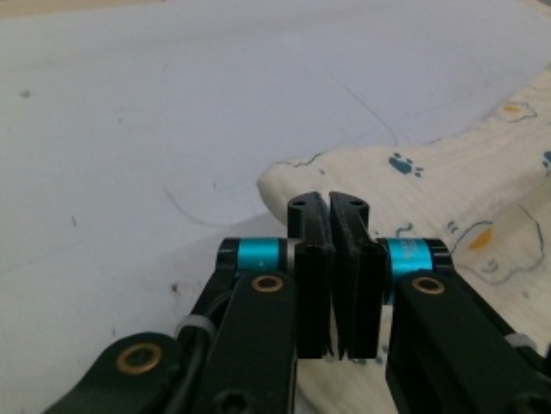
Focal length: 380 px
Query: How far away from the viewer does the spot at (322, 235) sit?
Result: About 8.6 cm
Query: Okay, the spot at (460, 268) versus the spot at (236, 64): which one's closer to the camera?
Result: The spot at (460, 268)
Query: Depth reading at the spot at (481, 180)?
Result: About 18.9 cm
